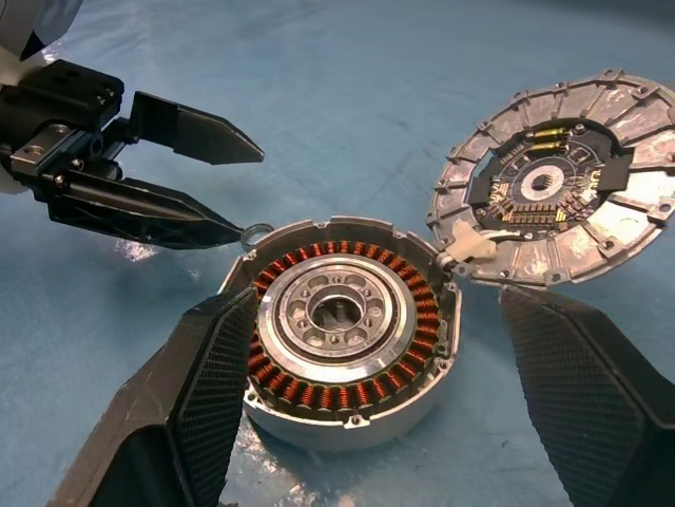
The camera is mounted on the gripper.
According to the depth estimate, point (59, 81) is 19.7 cm from the camera.
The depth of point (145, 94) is 22.8 cm.
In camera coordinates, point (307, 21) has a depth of 47.5 cm.
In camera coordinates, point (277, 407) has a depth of 14.4 cm.
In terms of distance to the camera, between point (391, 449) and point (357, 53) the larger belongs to point (357, 53).
